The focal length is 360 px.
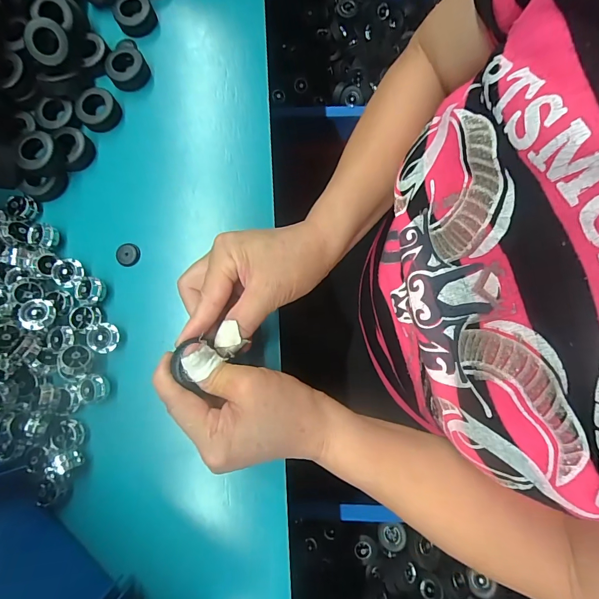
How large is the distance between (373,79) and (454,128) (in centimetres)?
42.8

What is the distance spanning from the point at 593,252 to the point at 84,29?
0.48 m

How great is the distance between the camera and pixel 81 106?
13.77 inches

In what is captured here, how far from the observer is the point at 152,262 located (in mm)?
335

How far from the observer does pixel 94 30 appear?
378 mm

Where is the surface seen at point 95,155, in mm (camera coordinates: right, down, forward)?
(-200, -141, 357)

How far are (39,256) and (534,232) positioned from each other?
1.214 feet

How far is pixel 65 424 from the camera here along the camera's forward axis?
0.994 feet

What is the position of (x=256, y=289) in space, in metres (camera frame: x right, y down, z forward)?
(-0.030, -0.007, 0.256)

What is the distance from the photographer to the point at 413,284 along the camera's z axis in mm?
252

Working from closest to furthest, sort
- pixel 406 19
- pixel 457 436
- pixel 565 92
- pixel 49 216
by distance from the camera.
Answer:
pixel 565 92
pixel 457 436
pixel 49 216
pixel 406 19

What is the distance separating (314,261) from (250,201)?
0.353ft

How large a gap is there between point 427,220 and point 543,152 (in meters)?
0.08

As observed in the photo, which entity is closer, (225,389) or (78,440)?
(225,389)

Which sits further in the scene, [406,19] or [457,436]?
[406,19]

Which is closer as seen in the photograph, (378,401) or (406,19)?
(378,401)

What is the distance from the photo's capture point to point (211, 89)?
356 mm

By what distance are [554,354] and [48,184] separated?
16.34 inches

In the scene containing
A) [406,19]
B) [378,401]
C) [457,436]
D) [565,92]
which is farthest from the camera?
[406,19]

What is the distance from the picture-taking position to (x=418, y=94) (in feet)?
0.93

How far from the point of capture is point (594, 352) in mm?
148

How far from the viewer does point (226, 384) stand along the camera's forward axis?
238mm

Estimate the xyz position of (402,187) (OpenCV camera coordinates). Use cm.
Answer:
(7.2, -7.9, 25.4)
